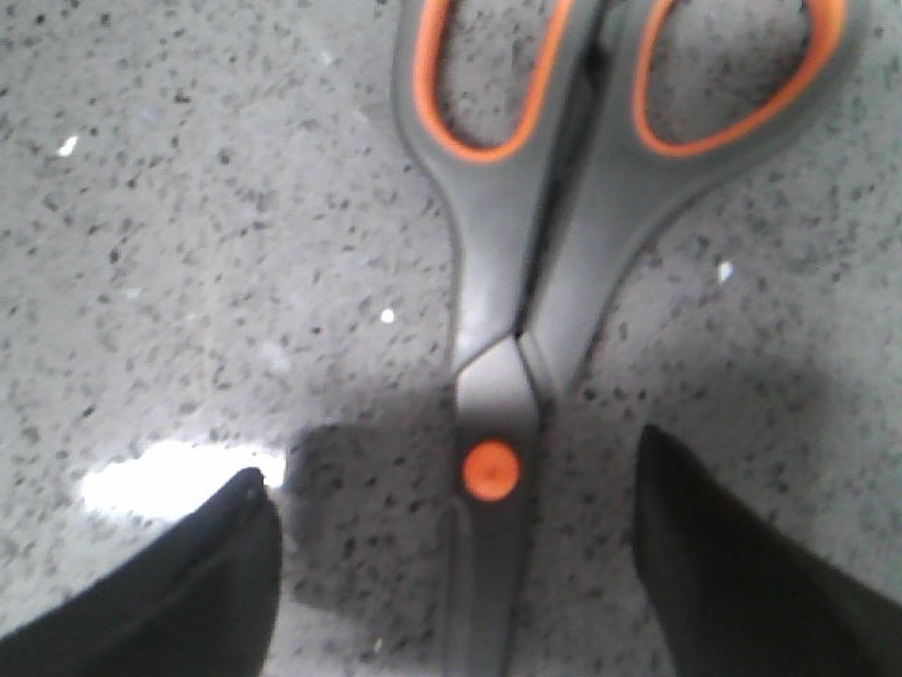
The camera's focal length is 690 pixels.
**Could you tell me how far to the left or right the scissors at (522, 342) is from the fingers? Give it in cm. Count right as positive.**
+1.0

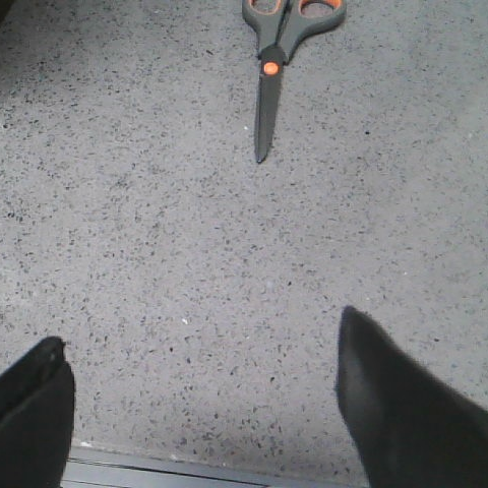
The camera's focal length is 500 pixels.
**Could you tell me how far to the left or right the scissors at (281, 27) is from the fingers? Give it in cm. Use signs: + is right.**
+5.7

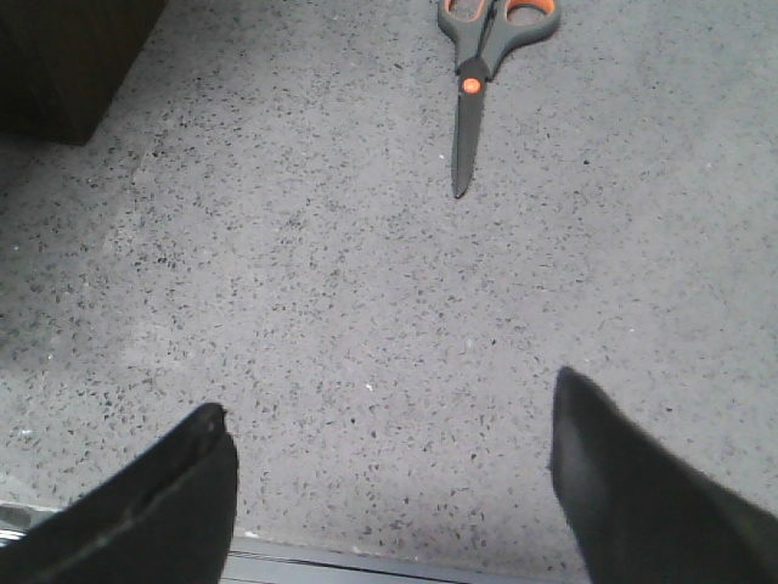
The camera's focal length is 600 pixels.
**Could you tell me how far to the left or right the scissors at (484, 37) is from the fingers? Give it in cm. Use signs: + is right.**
+5.7

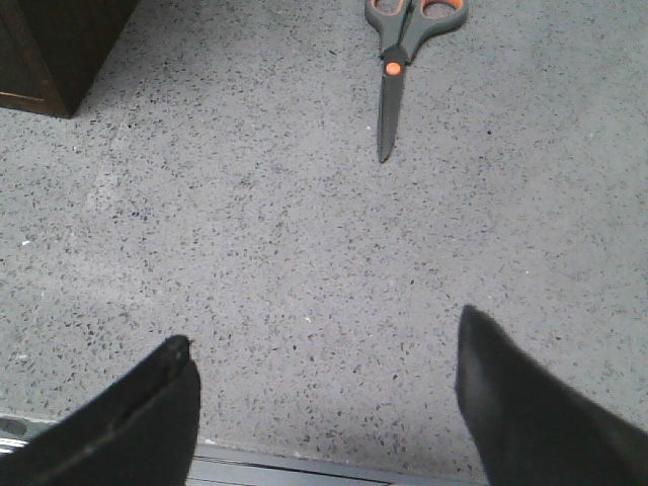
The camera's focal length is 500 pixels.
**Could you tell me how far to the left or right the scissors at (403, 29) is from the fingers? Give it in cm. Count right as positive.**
+5.7

